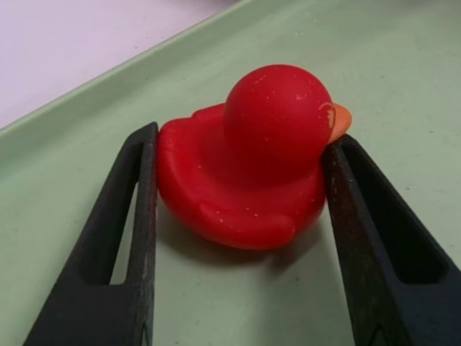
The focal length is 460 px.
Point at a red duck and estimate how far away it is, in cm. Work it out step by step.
Pixel: (240, 185)
Edges: (224, 103), (300, 231)
Span in the image = sqrt((300 - 224)^2 + (231 - 103)^2) = 149 px
Real span: about 3.8 cm
Depth = focal length * real span / span in the image = 460 * 3.8 / 149 = 11.7 cm
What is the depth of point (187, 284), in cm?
12.2
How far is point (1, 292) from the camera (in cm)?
12.2
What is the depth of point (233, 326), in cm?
11.4
